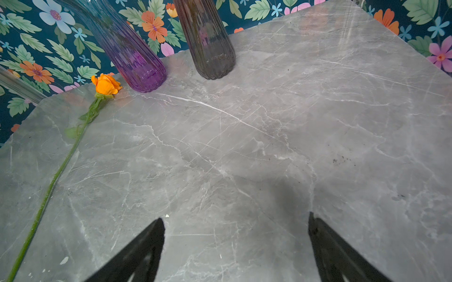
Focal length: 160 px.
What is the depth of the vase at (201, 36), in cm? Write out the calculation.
Actual size ≈ 8.4 cm
Endpoints: (187, 42), (224, 29)
Apparent size = √((224 − 187)² + (42 − 29)²) = 39 px
Depth = focal length × actual size ÷ apparent size = 160 × 8.4 ÷ 39 = 34.5 cm
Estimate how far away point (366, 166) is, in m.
0.205
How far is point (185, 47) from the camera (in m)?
0.549
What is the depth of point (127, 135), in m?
0.367
